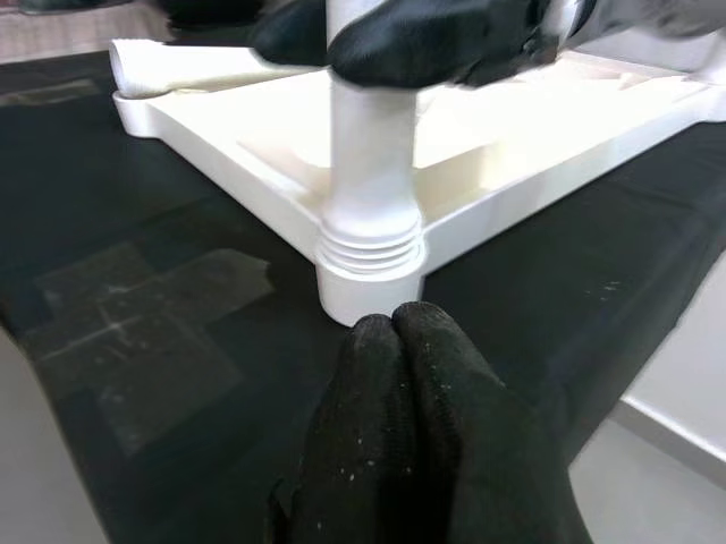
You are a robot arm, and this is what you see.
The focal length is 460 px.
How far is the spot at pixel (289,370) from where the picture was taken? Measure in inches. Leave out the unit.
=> 7.5
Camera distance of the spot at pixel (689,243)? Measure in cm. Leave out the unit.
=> 27.6
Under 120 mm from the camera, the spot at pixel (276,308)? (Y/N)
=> N.
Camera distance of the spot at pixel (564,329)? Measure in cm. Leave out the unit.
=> 21.4
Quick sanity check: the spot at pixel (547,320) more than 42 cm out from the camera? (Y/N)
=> N.
